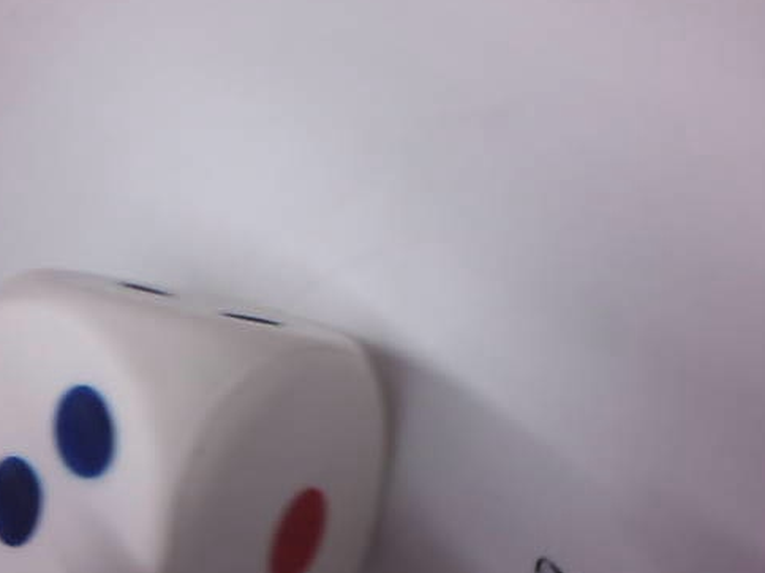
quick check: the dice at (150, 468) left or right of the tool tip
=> left
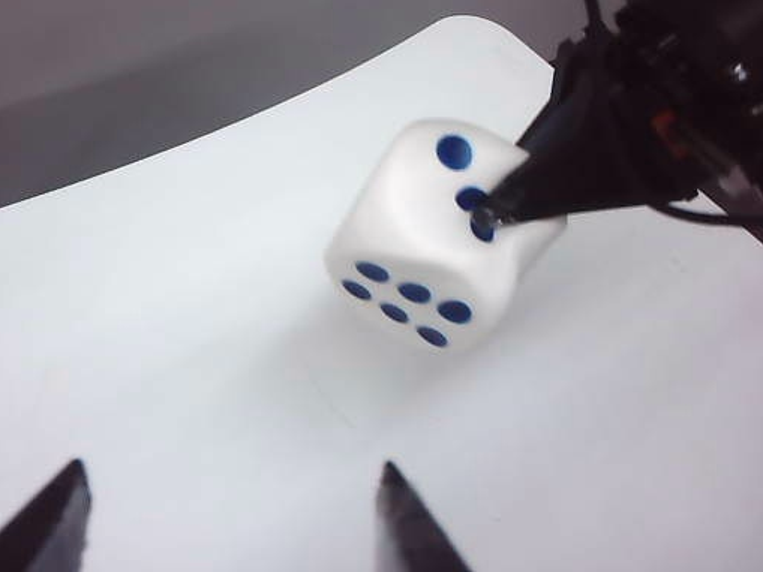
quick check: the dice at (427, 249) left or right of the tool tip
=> right
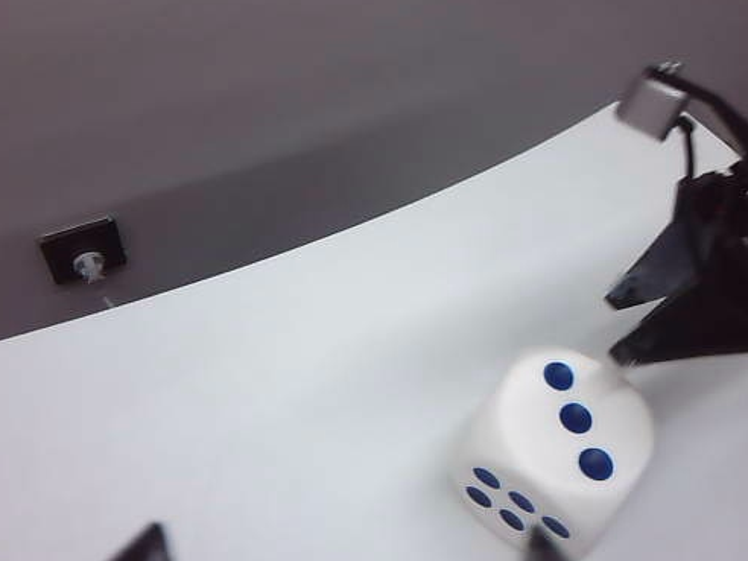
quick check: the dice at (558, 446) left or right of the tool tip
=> right
